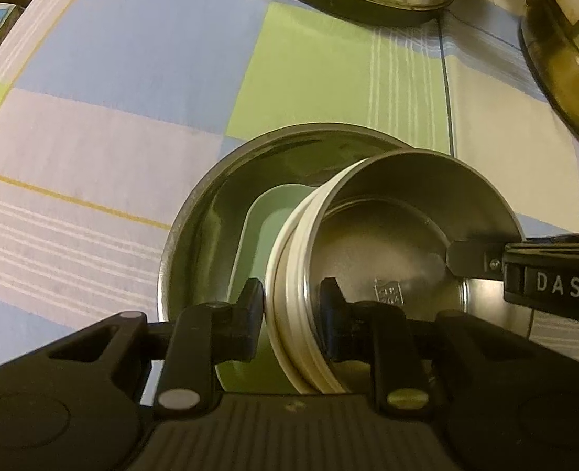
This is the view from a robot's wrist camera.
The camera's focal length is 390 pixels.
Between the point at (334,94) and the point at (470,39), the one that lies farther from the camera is the point at (470,39).
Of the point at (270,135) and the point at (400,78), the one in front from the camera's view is the point at (270,135).
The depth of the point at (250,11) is 29.4 cm.
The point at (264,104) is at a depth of 27.0 cm.
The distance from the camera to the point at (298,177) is 23.7 cm.
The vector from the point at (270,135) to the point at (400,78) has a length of 15.3 cm.
